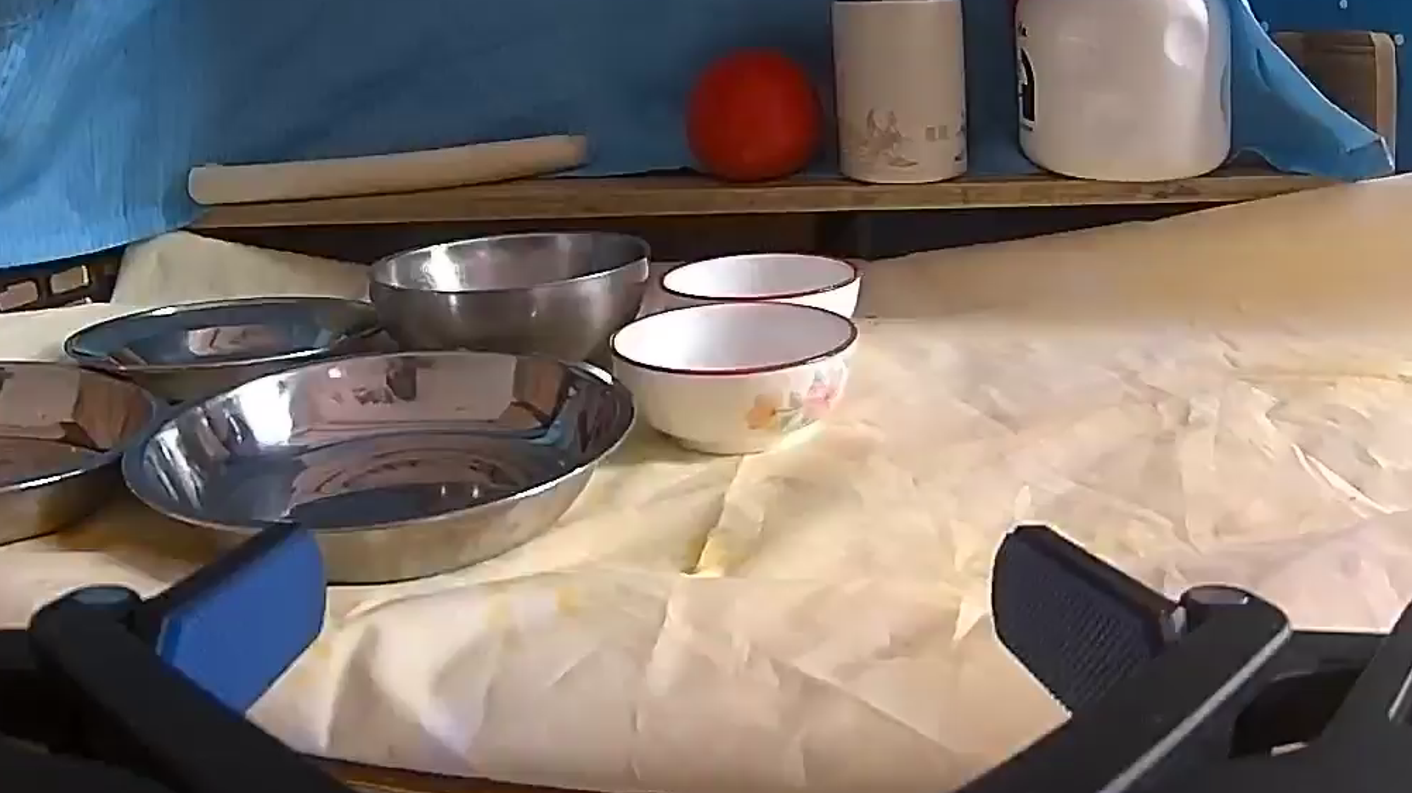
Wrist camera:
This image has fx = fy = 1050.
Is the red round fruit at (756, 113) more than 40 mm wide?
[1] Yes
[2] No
1
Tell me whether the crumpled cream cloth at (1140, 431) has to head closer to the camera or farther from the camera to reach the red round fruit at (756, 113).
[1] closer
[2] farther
2
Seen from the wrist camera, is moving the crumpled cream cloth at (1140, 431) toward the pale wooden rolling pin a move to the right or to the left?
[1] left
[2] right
1
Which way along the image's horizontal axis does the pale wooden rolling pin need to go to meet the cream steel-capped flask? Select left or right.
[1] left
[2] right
2
